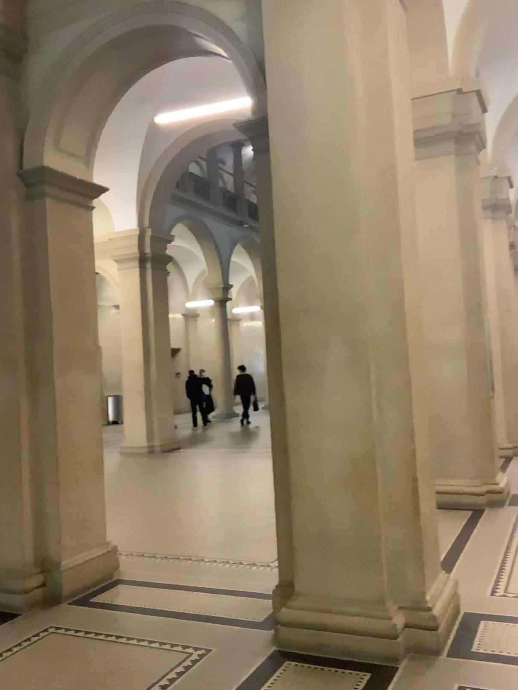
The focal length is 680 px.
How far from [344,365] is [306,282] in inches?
21.4

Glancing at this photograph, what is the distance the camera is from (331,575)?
390 cm

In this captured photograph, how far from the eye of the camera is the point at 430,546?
4.01 m

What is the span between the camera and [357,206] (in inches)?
154

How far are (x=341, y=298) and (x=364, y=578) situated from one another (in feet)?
5.20

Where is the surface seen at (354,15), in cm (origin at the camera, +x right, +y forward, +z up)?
(57, 404, 197)

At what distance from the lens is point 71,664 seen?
149 inches

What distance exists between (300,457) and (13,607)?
7.40 ft

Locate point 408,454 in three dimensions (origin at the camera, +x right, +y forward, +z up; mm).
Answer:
(866, 3965, -635)

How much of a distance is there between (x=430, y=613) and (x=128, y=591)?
2.14 meters

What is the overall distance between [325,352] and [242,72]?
191 cm

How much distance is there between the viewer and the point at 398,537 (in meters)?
3.92

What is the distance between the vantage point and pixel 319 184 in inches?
156

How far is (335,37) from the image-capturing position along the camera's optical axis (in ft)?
13.1

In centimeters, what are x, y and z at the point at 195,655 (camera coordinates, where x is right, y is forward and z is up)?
(-36, 383, -174)

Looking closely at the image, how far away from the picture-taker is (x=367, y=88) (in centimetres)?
405

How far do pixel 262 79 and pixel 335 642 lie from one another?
11.1ft

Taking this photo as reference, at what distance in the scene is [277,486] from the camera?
159 inches
